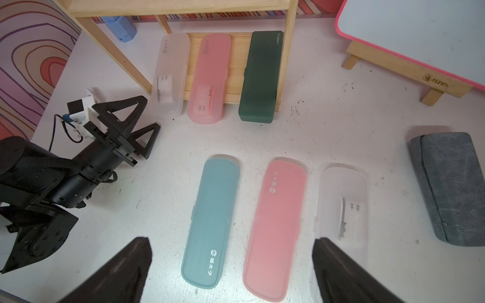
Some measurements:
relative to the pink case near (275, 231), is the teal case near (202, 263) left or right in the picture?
Left
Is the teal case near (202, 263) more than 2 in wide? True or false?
True
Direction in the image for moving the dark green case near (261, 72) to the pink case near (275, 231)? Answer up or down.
Down
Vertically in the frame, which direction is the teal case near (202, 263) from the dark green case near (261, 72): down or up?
Down
